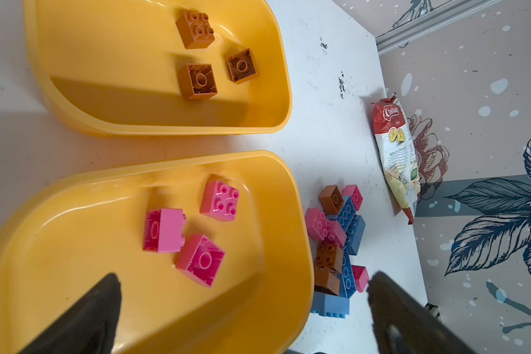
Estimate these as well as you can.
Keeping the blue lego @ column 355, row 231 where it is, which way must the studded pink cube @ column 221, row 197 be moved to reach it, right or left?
right
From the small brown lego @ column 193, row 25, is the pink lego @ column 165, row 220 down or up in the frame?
down
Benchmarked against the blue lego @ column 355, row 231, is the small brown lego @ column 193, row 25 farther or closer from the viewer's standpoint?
closer
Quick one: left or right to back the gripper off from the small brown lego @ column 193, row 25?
right
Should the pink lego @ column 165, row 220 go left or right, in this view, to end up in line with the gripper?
right
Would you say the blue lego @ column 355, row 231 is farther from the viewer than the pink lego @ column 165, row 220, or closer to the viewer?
farther
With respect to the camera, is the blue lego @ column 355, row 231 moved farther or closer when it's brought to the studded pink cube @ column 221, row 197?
closer
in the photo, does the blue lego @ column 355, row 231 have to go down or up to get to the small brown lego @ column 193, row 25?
up
